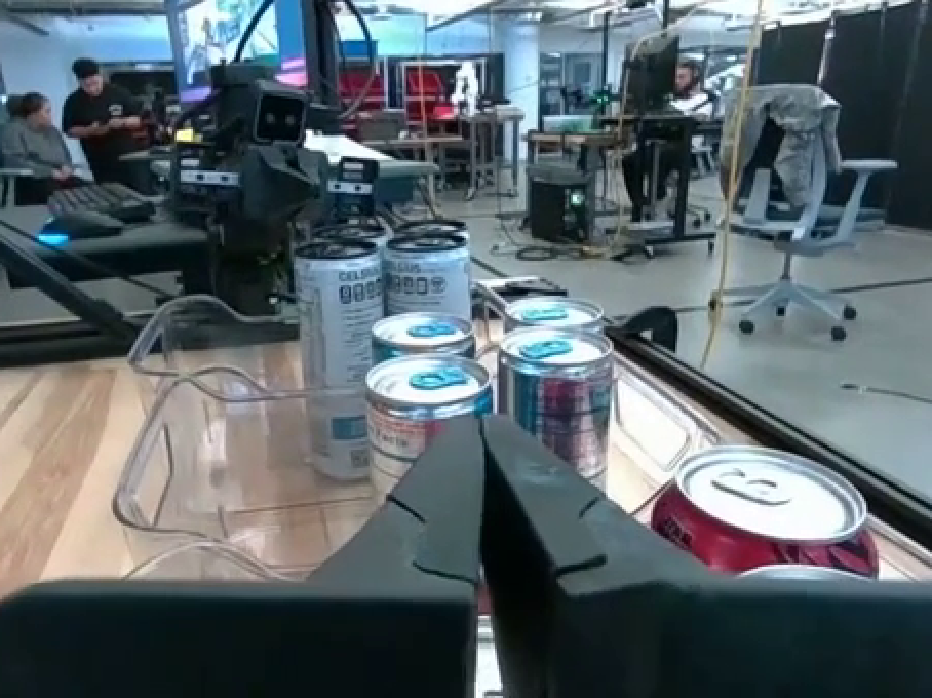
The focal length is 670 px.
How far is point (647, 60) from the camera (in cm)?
474.0
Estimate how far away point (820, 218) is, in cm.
340.0
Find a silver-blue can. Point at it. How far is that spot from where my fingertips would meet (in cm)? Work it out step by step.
Where the fingertips would meet: pixel (468, 445), depth ≈ 10.9 cm
Silver-blue can: pixel (411, 331), depth ≈ 33.2 cm
Forward = object depth - fingertip depth = 33.2 - 10.9 = 22.3 cm
Right of the fingertips ≈ -0.6 cm
Down from the fingertips ≈ -1.9 cm
Distance = √(forward² + right² + down²) = √(22.3² + (-0.6)² + (-1.9)²) = 22.4 cm
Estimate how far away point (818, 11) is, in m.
4.94
